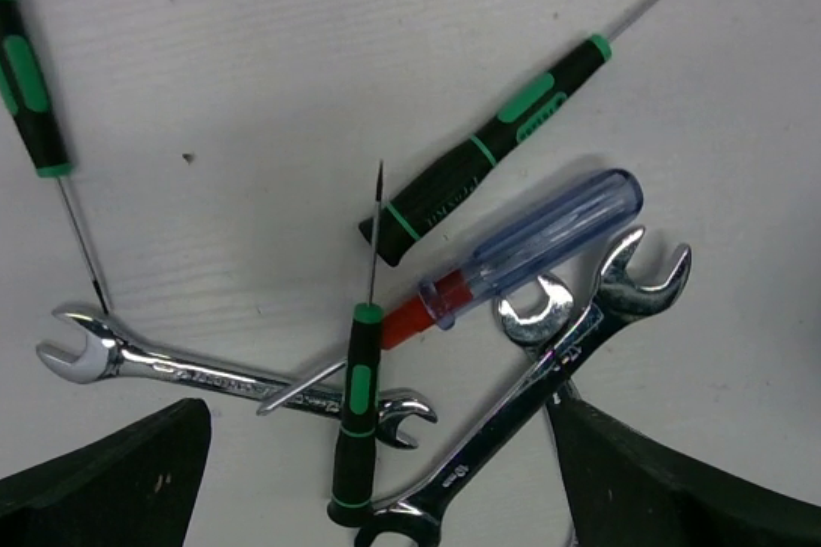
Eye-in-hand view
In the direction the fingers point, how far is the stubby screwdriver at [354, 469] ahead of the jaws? 2.5 centimeters
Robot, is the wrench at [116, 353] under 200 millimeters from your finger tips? yes
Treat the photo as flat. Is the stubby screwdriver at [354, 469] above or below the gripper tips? below
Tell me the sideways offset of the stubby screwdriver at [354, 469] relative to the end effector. 1.3 centimeters to the left
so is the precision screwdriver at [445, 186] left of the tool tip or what no
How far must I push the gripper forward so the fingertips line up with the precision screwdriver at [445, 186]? 7.8 centimeters
